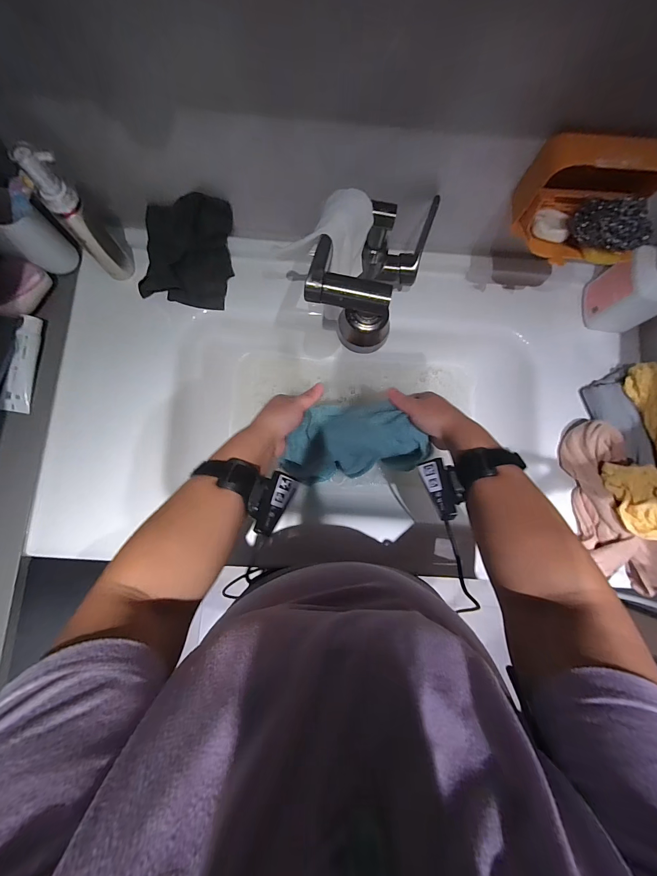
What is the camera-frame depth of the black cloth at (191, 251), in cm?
48.6
